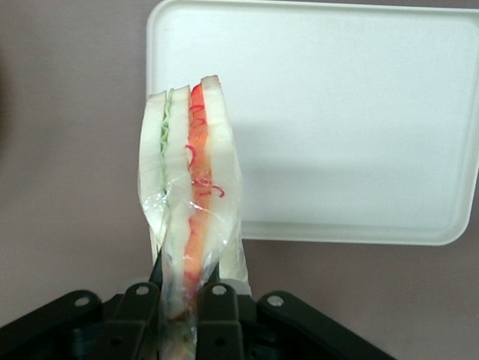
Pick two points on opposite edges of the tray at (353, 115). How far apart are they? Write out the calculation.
True span ≈ 27.0 cm
Opposite edges: (312, 240), (322, 4)
Span in the image = √((322 - 312)² + (240 - 4)²) = 236 px
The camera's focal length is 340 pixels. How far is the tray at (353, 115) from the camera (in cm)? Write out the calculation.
Depth = focal length × true span / span in the image = 340 × 27.0 / 236 = 38.9 cm
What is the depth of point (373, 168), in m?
0.393
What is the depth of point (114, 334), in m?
0.088
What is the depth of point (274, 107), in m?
0.382
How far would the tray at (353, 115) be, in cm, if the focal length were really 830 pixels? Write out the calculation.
Depth = focal length × true span / span in the image = 830 × 27.0 / 236 = 95.0 cm
